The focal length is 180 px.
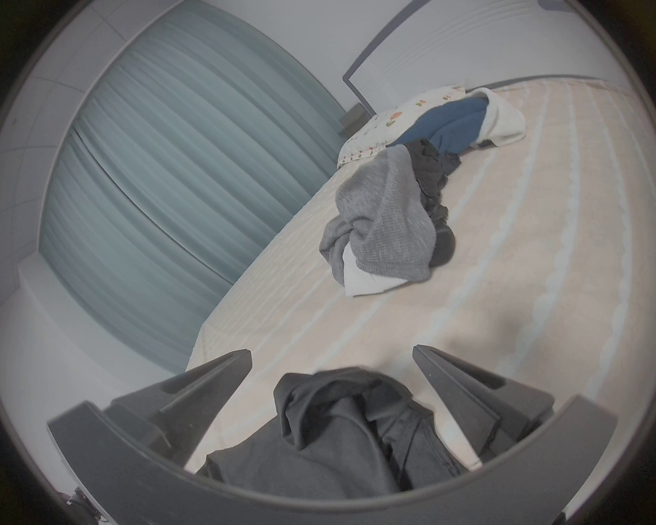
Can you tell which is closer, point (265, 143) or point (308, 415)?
point (308, 415)

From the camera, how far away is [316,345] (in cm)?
24.6

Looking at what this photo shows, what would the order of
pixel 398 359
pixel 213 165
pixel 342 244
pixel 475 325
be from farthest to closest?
1. pixel 213 165
2. pixel 342 244
3. pixel 398 359
4. pixel 475 325

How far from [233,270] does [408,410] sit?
1526 mm

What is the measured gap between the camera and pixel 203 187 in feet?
3.535

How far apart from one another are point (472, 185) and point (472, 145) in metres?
0.131

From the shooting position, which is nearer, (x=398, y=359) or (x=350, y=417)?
(x=350, y=417)

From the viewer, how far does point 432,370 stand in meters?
0.070

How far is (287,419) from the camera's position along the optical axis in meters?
0.140

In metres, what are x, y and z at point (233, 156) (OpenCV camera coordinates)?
(-0.683, -0.775, 1.070)

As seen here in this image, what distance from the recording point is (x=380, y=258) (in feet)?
0.603

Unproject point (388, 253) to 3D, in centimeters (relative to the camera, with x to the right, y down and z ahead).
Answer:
(6.4, -1.0, 17.8)

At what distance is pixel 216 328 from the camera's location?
747 mm

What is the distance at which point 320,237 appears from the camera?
0.504 m

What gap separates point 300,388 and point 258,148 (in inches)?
56.61

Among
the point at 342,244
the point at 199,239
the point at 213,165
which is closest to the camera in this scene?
the point at 342,244

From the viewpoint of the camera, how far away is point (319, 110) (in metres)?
1.130

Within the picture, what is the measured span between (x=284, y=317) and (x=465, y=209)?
379mm

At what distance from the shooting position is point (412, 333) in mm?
164

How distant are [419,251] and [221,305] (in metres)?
1.143

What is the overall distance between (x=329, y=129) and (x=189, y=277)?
5.523ft

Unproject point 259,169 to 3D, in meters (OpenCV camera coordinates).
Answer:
(-0.506, -0.693, 1.164)

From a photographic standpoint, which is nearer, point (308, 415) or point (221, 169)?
point (308, 415)
